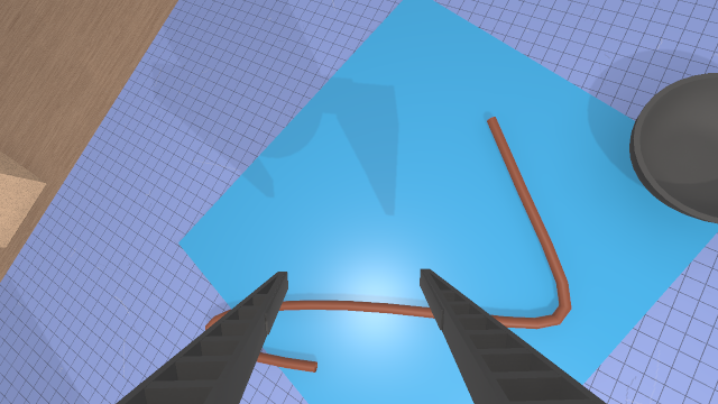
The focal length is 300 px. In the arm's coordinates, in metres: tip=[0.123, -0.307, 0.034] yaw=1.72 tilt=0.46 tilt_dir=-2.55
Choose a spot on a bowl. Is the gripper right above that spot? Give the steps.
Bowl: pixel (680, 146)
Where the gripper would land: (369, 274)
Gap right in the picture ≈ 0.194 m
Gap up in the picture ≈ 0.074 m
Picture right, in the arm's axes = (cos(yaw), sin(yaw)) = (cos(1.72), sin(1.72)) = (-0.149, 0.989)
Picture up, in the arm's axes = (-sin(yaw), cos(yaw)) = (-0.989, -0.149)
Move = gap right · picture right + gap up · picture up = 0.194 · (-0.149, 0.989) + 0.074 · (-0.989, -0.149) = (-0.102, 0.181) m
New position = tip + move = (0.123, -0.307) + (-0.102, 0.181) = (0.021, -0.126) m
Length of the move = √((-0.102)² + 0.181²) = 0.208 m
Lined up (within 0.02 m)? 0.208 ≥ 0.02, so no
